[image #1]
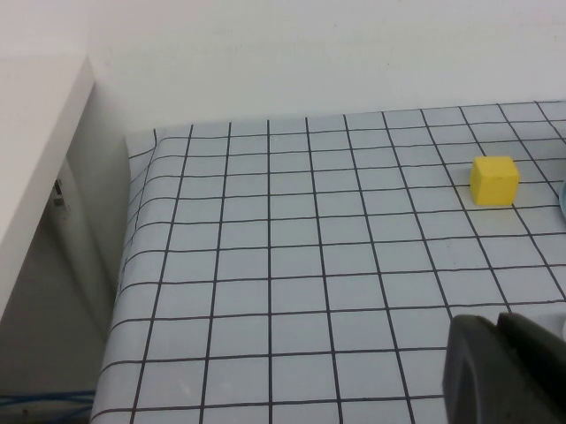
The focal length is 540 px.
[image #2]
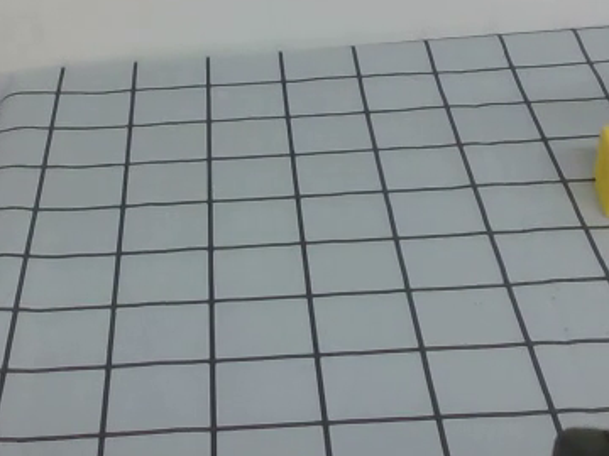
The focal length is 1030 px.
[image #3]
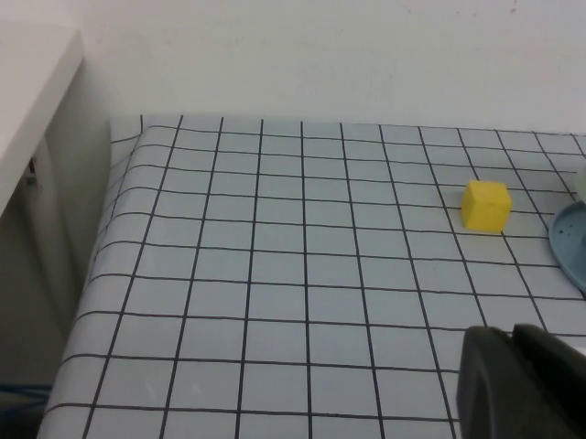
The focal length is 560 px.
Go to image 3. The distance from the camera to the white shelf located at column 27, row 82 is 20.9 in.
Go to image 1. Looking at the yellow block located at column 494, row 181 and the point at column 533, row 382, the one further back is the yellow block located at column 494, row 181.
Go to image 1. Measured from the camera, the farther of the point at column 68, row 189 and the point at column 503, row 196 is the point at column 68, row 189.
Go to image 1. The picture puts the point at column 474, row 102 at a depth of 28.5 in.
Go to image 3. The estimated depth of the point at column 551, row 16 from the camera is 25.4 in.
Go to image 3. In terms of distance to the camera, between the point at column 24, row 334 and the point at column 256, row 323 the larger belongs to the point at column 24, row 334.
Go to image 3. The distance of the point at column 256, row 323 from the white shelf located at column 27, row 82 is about 12.5 in.
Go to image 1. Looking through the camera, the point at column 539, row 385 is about 3.4 in away.
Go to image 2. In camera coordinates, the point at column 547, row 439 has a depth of 18.0 in.
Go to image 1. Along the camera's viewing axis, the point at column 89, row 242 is 29.7 in out.
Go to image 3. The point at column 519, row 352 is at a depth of 4.0 in.
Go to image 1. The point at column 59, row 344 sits 39.8 in from the camera.
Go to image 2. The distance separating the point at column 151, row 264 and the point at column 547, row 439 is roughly 8.7 in.
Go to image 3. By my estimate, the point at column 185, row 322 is 17.8 in from the camera.
